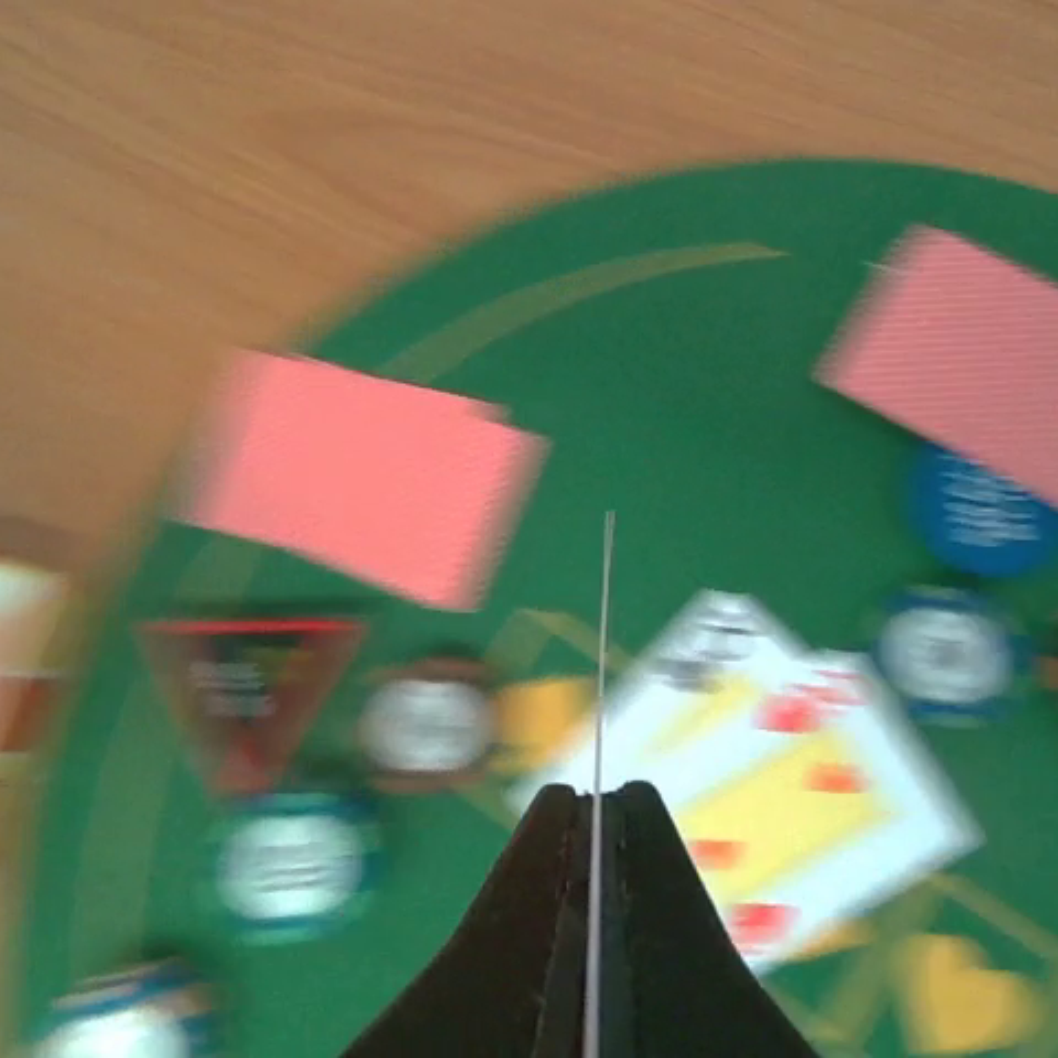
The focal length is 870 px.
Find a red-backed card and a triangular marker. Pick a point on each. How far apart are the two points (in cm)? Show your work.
Red-backed card: at (966, 347), depth ≈ 27.9 cm
Triangular marker: at (250, 682), depth ≈ 26.4 cm
Difference in the image plane ≈ 25.0 cm
Depth difference = 27.9 - 26.4 = 1.5 cm
Total distance = sqrt(difference in the image plane^2 + depth difference^2) = sqrt(25.0^2 + 1.5^2) = 25.0 cm
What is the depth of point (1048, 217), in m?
0.291
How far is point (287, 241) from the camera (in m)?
0.316
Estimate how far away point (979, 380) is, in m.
0.275
